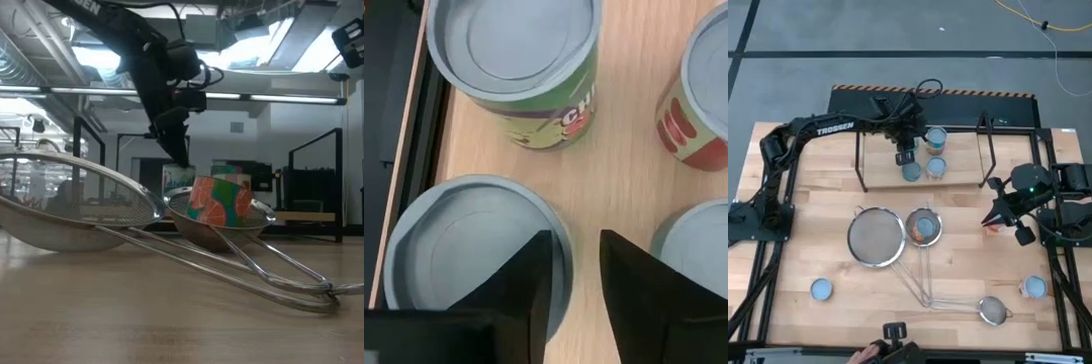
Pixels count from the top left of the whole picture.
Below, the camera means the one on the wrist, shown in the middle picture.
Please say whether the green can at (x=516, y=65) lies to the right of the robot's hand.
no
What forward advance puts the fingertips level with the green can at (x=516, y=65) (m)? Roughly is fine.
0.03 metres
